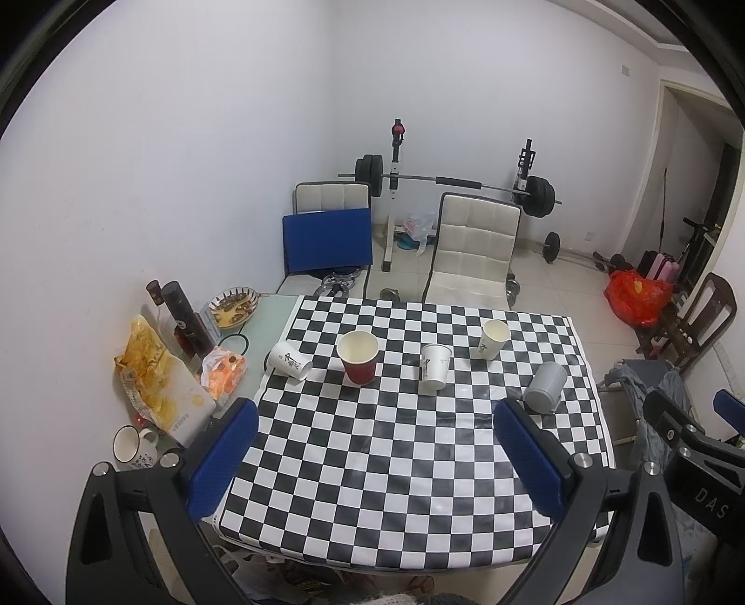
[request] After rotating this photo by 360 degrees, is the red cup @ 358,349 to the left or right of the dark bottle @ 174,297?
[reply] right
[request] In a selfie-style mirrored version of this photo, is the dark bottle @ 174,297 on the right side?
[reply] yes
[request] To keep a tool well away from the white paper cup @ 495,332, on which side of the red cup @ 358,349 should it wait, right or left in the image?
[reply] left
